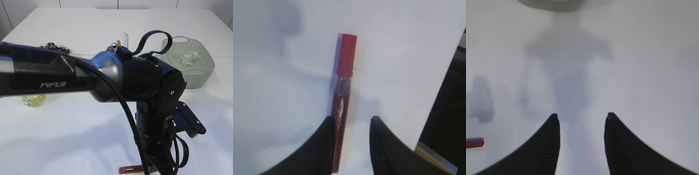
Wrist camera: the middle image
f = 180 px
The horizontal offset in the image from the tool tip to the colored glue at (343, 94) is 0.008m left.
